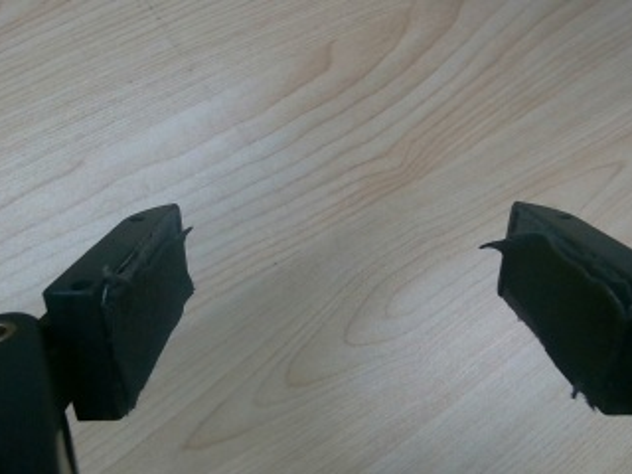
which of pixel (87,281) and pixel (241,91) does the camera see from farther away Pixel (241,91) is the more distant one.
How far is pixel (119,247) away from pixel (87,281) (centimetres)? Looks like 1.3 cm.
is pixel (93,277) more distant from the lens than pixel (354,447)
Answer yes or no. no
